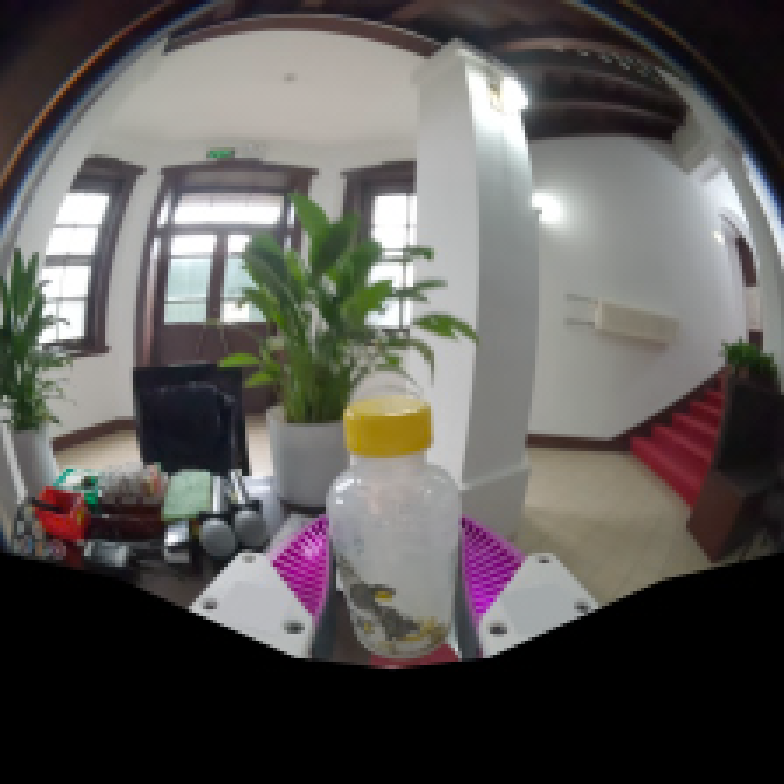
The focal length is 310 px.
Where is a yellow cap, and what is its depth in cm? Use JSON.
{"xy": [390, 428], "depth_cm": 10.0}
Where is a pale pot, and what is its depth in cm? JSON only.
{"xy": [313, 456], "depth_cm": 48.1}
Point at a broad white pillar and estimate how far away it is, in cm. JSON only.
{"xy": [477, 299], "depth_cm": 104.9}
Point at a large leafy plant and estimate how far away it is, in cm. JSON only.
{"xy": [334, 309], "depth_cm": 52.1}
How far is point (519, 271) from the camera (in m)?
1.130
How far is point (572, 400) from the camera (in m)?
2.651
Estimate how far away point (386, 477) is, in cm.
10.2
